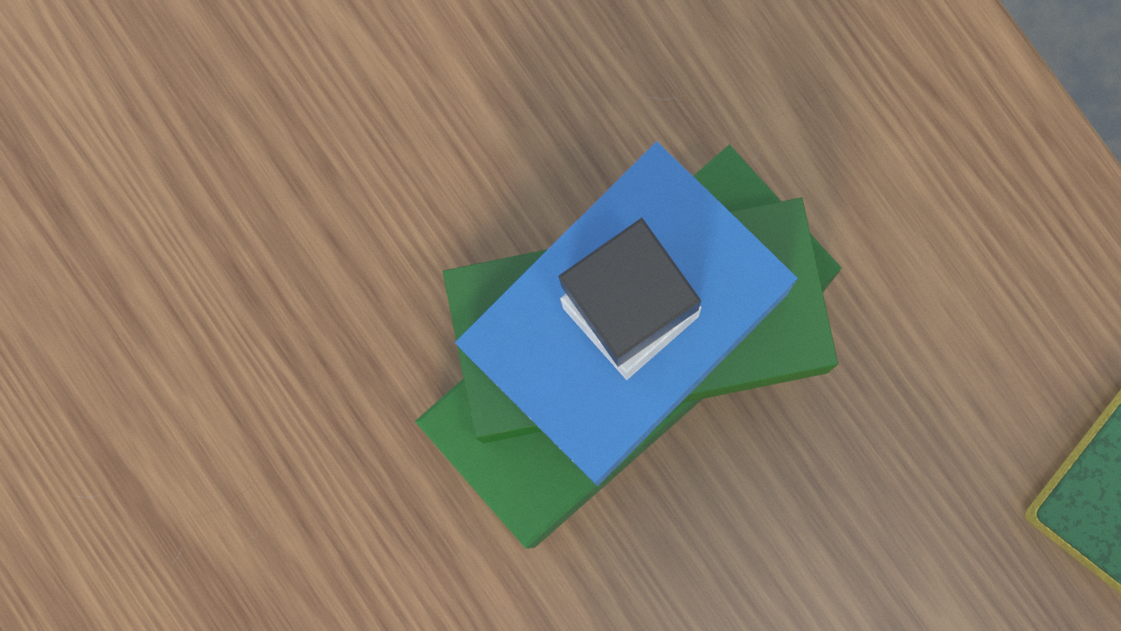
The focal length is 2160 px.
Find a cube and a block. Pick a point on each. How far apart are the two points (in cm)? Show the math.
Cube: pixel (630, 292), depth ≈ 61.4 cm
Block: pixel (574, 365), depth ≈ 67.1 cm
Offset across the image ≈ 2.7 cm
Depth offset = 67.1 - 61.4 = 5.7 cm
Straight-line distance = sqrt(offset across the image^2 + depth offset^2) = sqrt(2.7^2 + 5.7^2) = 6.3 cm
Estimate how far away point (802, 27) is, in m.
0.848
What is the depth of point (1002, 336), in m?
0.833
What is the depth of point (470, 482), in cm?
75.9
